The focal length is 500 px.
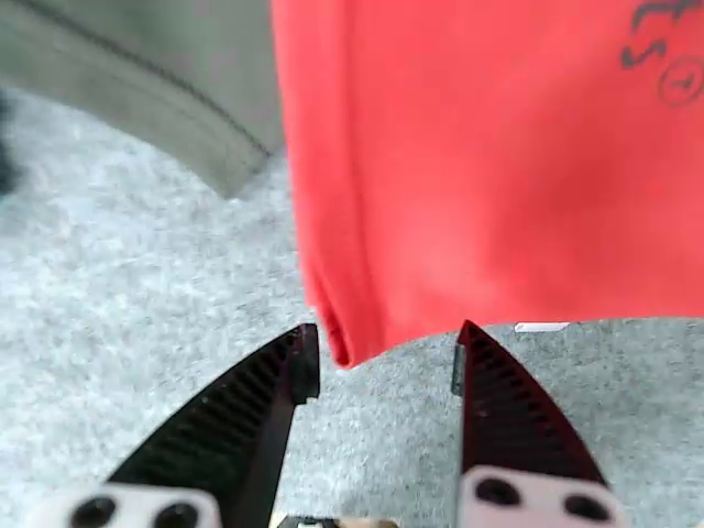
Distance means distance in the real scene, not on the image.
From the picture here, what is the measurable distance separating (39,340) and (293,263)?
9.4cm

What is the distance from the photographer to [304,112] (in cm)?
12.6

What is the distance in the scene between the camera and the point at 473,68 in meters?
0.12

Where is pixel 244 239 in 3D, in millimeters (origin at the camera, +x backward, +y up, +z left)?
(-153, 5, 29)

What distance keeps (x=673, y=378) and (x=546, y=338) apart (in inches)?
2.14

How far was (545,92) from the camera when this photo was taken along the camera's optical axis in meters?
0.12

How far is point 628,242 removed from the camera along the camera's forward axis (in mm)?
143

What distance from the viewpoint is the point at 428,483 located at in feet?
0.68

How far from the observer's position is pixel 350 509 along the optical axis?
0.699 ft

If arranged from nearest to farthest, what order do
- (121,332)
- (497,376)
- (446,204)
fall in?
(497,376) → (446,204) → (121,332)

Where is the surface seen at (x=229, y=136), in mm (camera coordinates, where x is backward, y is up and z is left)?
(-135, 32, 30)

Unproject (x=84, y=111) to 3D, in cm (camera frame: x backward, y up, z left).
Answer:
(-13.3, 3.9, 6.8)

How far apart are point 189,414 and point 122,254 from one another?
3.10 inches

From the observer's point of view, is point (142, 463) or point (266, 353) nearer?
point (142, 463)

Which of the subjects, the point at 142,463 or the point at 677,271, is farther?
the point at 677,271

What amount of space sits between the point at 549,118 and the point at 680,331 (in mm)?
98

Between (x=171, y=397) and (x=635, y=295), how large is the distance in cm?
16.0

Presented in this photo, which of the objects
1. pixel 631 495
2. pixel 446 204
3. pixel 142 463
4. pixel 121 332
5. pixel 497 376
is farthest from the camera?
pixel 631 495

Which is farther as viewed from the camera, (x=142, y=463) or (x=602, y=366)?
(x=602, y=366)

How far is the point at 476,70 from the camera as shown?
124 mm

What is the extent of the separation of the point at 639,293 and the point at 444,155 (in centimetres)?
7.4

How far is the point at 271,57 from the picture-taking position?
0.12 meters

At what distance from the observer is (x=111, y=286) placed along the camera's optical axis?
0.16m
